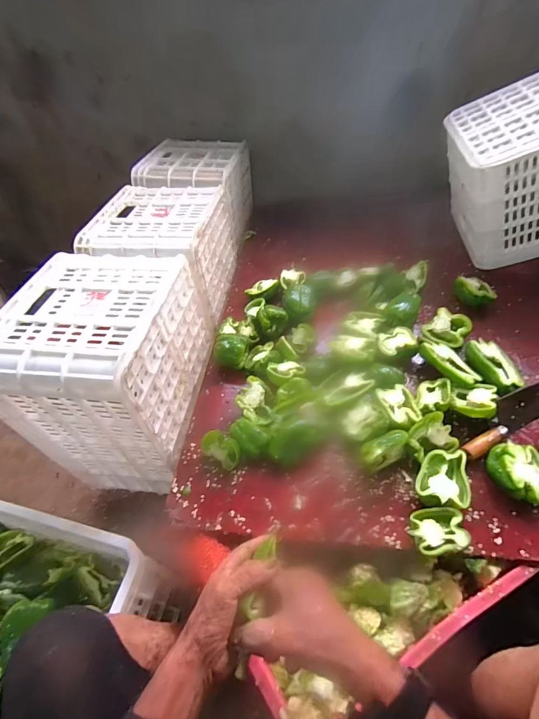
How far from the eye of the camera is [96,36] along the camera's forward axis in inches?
43.35

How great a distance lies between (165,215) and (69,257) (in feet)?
0.836

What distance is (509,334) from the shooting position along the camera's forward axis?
0.772 m

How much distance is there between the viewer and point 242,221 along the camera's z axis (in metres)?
1.202

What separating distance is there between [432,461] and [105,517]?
786mm

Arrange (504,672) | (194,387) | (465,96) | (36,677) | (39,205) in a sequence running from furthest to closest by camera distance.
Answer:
(39,205) > (465,96) > (194,387) > (504,672) > (36,677)

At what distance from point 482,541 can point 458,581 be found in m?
0.069

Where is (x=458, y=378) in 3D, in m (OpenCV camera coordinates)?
(0.358, 0.035, 0.649)

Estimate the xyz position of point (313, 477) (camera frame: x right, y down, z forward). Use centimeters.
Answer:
(7.8, 20.8, 60.2)

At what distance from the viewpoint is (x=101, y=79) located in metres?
1.174

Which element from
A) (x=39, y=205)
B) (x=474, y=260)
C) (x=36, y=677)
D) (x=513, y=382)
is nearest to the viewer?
(x=36, y=677)

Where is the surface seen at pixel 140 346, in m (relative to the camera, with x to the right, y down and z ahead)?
(-0.212, -0.022, 0.563)

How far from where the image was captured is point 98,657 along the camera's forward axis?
13.03 inches

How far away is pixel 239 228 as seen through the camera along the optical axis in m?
1.147

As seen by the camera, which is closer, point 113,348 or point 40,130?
point 113,348

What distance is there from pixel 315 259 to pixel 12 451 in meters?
1.081

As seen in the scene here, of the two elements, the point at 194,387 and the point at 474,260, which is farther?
the point at 474,260

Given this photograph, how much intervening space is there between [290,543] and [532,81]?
3.819 feet

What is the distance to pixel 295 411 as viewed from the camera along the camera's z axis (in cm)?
65.8

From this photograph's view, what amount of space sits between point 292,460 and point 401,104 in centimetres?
118.6

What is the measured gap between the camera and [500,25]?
93.1 cm

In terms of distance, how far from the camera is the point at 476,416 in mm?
602
